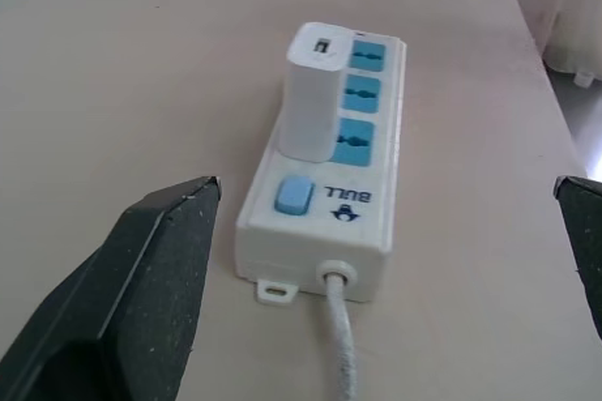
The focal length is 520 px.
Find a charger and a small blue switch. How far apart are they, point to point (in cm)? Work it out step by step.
Charger: at (315, 92), depth ≈ 20.1 cm
Small blue switch: at (293, 196), depth ≈ 20.2 cm
Gap in the image plane ≈ 4.2 cm
Depth gap = 20.2 - 20.1 = 0.1 cm
Total distance = sqrt(gap in the image plane^2 + depth gap^2) = sqrt(4.2^2 + 0.1^2) = 4.2 cm
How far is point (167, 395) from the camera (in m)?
0.074
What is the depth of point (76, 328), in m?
0.058
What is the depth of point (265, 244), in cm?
19.7
